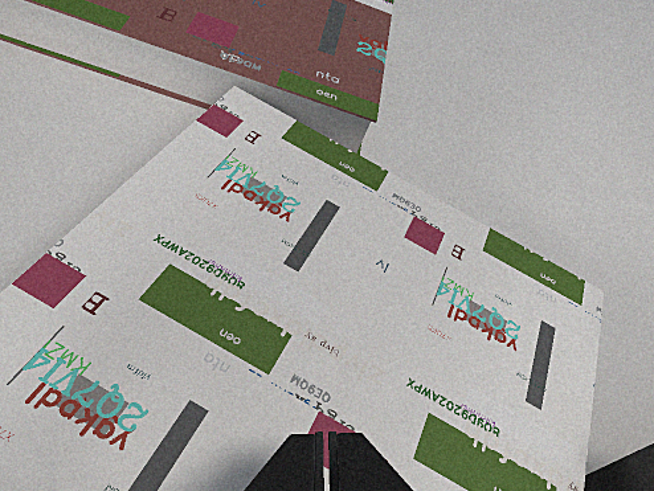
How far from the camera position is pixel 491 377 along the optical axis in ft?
0.516

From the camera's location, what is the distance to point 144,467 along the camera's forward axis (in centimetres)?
11.9

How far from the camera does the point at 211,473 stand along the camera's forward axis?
0.399 feet

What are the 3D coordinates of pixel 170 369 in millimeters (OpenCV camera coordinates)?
(-36, 28, 132)

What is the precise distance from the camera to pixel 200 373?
13.4cm

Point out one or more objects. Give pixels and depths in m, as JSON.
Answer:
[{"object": "book", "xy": [256, 348], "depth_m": 0.142}]

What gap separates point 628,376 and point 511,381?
0.202 ft

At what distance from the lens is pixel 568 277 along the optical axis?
0.191 m

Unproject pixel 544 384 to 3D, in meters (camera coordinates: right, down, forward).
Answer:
(0.062, 0.039, 0.161)

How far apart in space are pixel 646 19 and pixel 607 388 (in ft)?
1.095

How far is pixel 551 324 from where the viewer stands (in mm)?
176

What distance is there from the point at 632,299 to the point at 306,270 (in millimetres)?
136

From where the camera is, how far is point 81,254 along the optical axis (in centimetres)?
14.3

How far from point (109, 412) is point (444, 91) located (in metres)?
0.205

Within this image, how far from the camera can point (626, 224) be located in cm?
24.5
